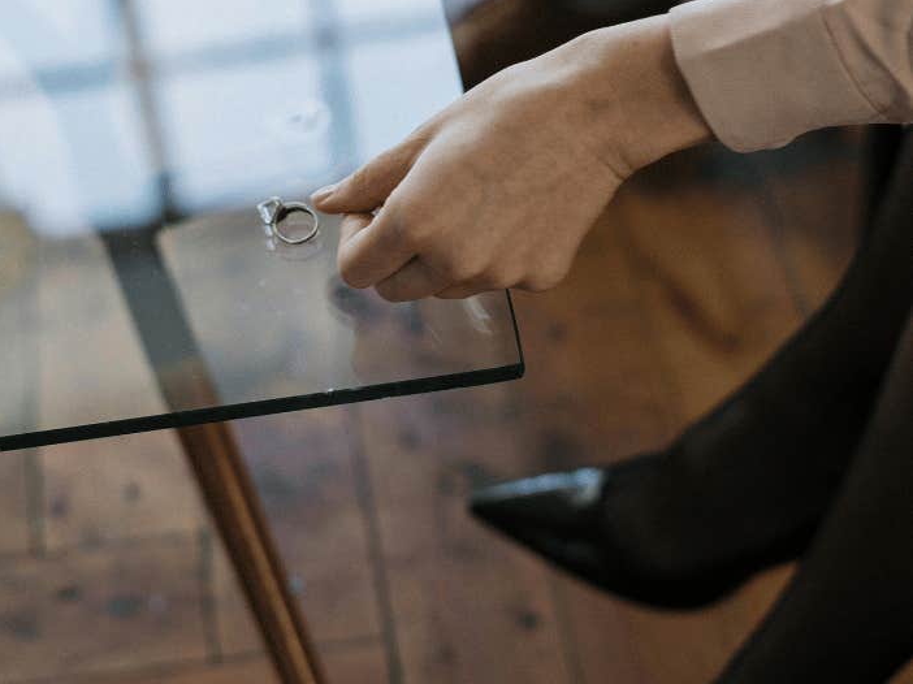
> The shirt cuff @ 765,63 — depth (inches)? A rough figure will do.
32 inches.
